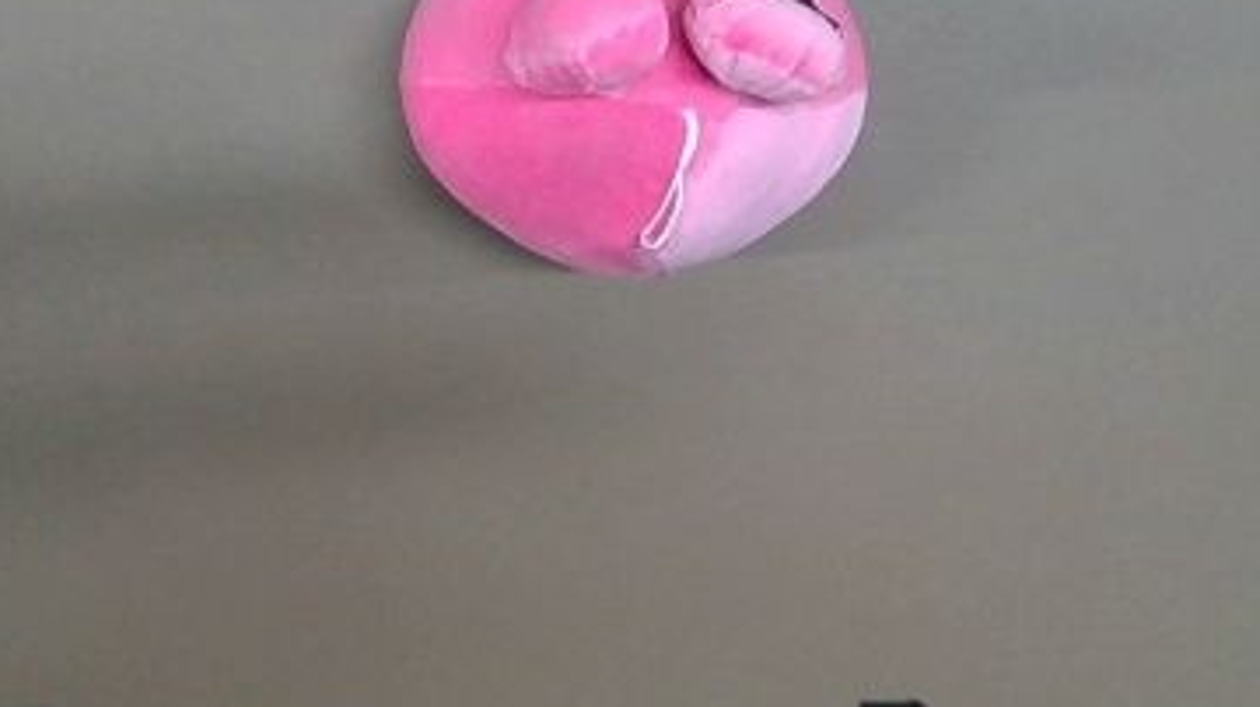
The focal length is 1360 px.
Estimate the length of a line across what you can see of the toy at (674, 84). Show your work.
True size ~ 18.5 cm
Endpoints: (404, 84), (866, 84)
Size in the image = 866 - 404 = 462 px
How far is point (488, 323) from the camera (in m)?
0.655
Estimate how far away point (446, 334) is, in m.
0.657
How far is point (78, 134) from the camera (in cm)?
63.9
